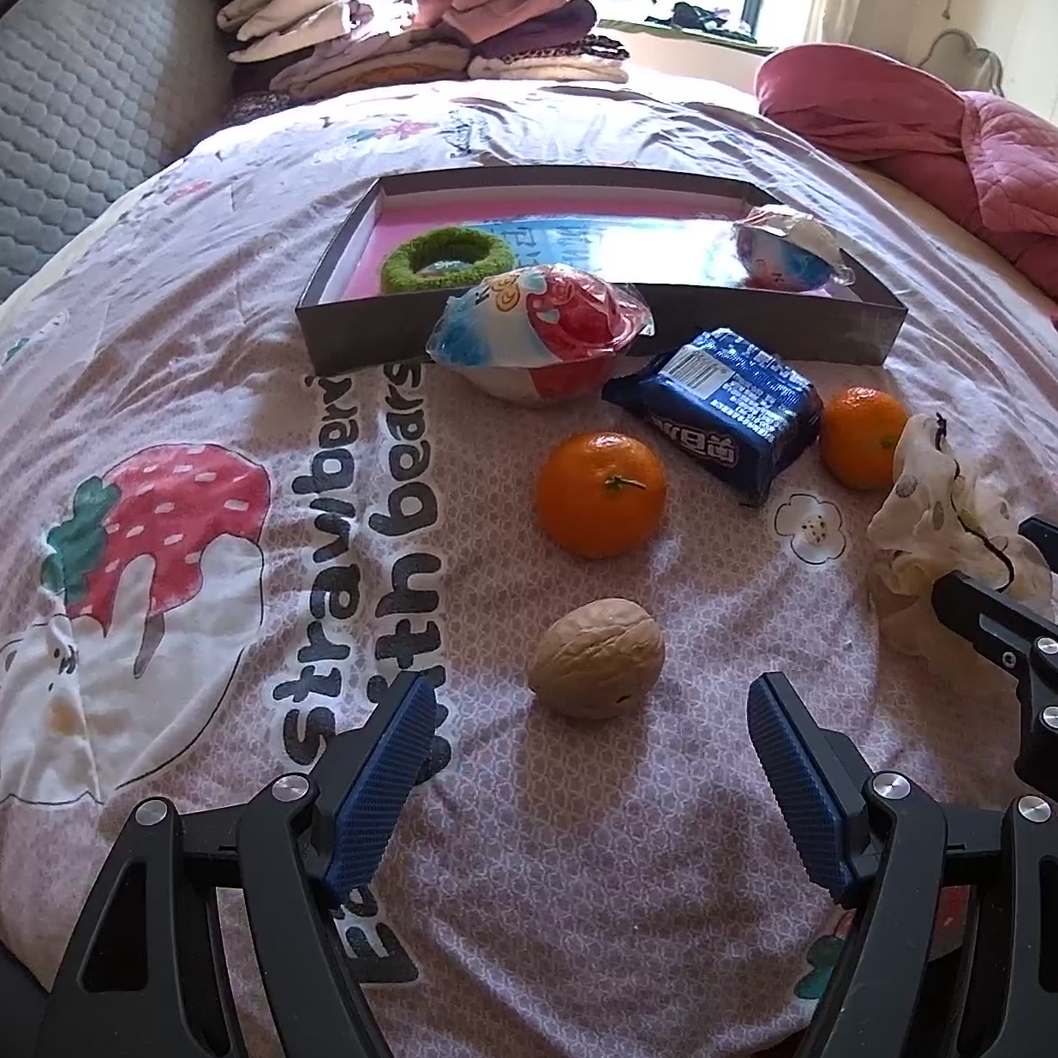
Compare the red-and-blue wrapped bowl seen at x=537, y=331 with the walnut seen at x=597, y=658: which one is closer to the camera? the walnut
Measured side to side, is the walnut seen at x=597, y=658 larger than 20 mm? yes
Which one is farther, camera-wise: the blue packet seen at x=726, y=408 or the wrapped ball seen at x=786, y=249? the wrapped ball
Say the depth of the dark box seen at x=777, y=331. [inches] 9.1 in
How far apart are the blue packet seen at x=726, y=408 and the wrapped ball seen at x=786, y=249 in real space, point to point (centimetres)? 14.0 cm
